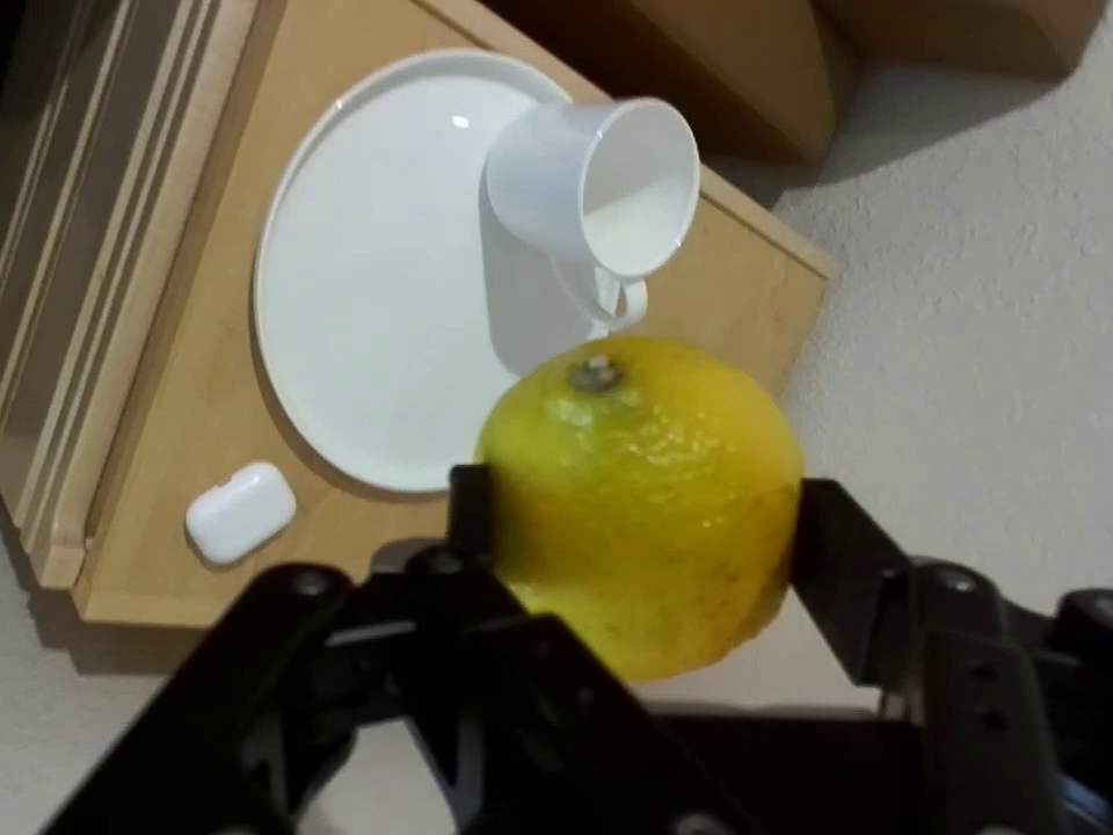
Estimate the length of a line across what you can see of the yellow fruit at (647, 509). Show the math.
Physical size: about 6.1 cm
Opposite edges: (621, 339), (673, 672)
Size in pixels = sqrt((673 - 621)^2 + (672 - 339)^2) = 337 px
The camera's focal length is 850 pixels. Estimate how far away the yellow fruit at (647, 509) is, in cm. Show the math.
Distance = focal length * physical size / size in pixels = 850 * 6.1 / 337 = 15.4 cm
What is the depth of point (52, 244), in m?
0.608
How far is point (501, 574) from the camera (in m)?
0.156
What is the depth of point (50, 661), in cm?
60.3
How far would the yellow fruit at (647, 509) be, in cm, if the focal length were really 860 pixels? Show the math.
Distance = focal length * physical size / size in pixels = 860 * 6.1 / 337 = 15.6 cm
